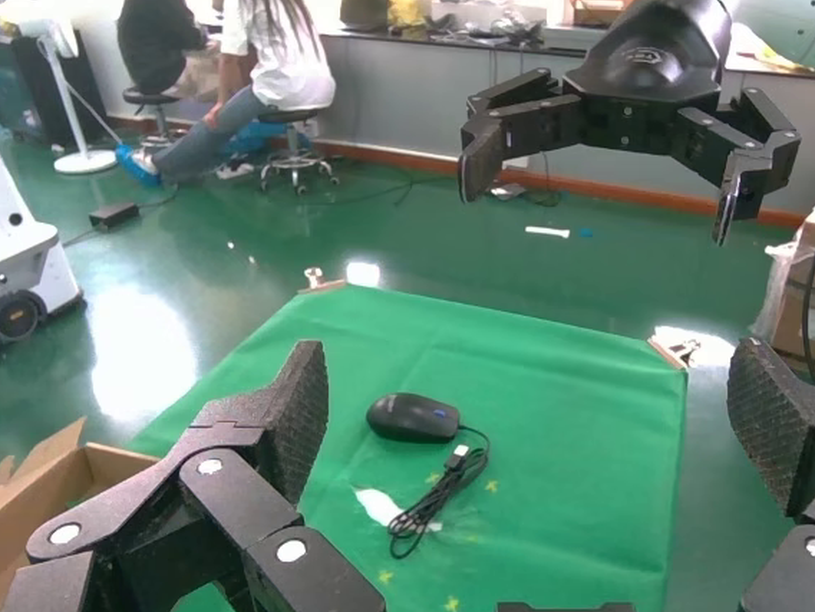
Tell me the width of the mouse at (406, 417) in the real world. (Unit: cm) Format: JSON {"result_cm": 5.6}
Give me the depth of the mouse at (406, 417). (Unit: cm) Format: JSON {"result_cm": 70.3}
